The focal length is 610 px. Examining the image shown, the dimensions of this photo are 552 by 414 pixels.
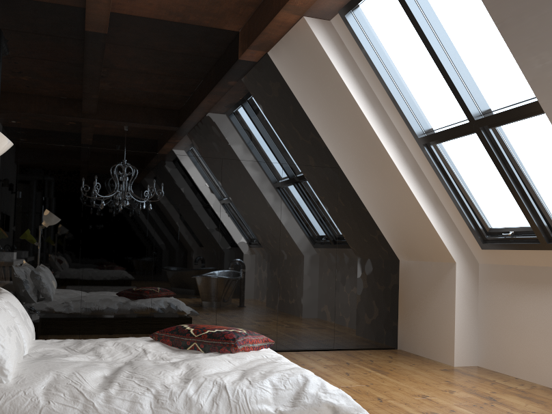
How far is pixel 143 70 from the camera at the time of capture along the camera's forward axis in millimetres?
6123

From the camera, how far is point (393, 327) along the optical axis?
22.4ft

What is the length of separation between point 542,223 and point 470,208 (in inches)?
32.8

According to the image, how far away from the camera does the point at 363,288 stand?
6.73m

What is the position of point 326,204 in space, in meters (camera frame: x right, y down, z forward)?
(0.56, -0.03, 6.65)

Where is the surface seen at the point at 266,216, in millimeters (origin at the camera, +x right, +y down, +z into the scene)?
(-97, 106, 6428)

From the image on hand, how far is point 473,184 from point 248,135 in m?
2.37

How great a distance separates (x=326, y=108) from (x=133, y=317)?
2.84 meters

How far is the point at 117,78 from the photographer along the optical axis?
6039mm

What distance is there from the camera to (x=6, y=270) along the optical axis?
5617mm

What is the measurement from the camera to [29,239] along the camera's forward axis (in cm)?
569

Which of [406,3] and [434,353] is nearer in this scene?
[406,3]

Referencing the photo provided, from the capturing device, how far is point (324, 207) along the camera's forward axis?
6639mm

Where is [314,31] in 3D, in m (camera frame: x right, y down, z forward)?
(0.35, -1.59, 5.53)

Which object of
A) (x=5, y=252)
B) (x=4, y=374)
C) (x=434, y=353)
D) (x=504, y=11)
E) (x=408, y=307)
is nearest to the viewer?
(x=4, y=374)

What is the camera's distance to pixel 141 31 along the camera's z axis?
6.14 meters

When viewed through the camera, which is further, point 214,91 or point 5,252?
point 214,91

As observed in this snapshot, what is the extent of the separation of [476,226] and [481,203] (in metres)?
0.26

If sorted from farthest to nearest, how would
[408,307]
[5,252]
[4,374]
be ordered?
[408,307], [5,252], [4,374]

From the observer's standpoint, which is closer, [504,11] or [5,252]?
[504,11]

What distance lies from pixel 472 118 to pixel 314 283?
263 centimetres

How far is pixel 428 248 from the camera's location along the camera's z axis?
20.1 ft

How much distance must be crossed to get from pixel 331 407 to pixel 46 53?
449cm
